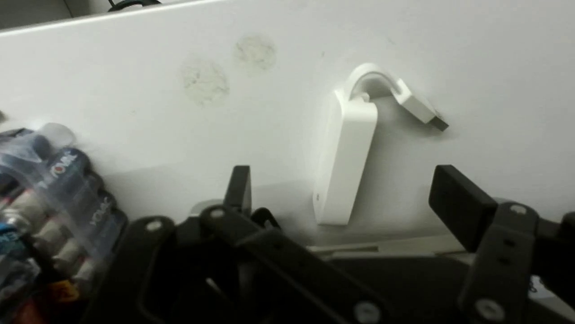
further back: the surface at column 89, row 192 or the surface at column 381, row 274: surface at column 89, row 192
range offset the surface at column 387, row 181 behind the surface at column 456, row 211 (millimetres): 51
the surface at column 387, row 181 / the surface at column 45, row 84 distance (millimetres): 184
the surface at column 369, row 42 range from camera (millimetres): 152
